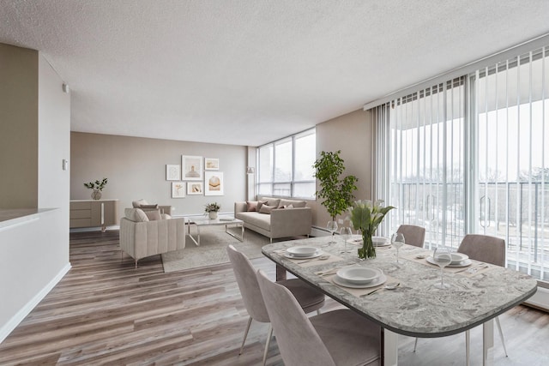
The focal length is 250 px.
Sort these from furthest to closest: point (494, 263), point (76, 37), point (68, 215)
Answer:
point (68, 215), point (76, 37), point (494, 263)

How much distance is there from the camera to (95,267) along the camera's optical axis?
11.8 ft

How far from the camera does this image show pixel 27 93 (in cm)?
255

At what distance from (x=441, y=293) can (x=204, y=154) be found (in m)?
7.70

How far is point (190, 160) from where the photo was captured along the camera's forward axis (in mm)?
7867

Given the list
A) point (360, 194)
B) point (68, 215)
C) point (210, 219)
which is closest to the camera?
point (68, 215)

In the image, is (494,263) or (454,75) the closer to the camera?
(494,263)

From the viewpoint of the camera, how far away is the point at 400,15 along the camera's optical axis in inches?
79.6

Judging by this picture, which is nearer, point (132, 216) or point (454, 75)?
point (454, 75)

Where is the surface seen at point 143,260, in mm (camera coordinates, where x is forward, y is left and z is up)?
(3996, 2065, -1219)

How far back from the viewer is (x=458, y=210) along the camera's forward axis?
3.06 metres

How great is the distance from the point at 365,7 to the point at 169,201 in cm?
707

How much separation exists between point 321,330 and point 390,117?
138 inches

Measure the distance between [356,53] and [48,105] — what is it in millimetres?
3423

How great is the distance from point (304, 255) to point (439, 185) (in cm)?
250

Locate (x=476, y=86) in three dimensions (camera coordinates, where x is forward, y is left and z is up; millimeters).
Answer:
(2920, -2330, 1118)

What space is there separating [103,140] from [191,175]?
8.08 ft

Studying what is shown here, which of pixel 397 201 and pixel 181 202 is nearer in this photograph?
pixel 397 201

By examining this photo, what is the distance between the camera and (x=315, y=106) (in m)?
4.40

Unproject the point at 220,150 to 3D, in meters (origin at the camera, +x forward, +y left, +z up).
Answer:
(8.34, 1.79, 1.07)

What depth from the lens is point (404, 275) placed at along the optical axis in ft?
4.60

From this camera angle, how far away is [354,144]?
15.3 feet

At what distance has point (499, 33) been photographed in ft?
7.34
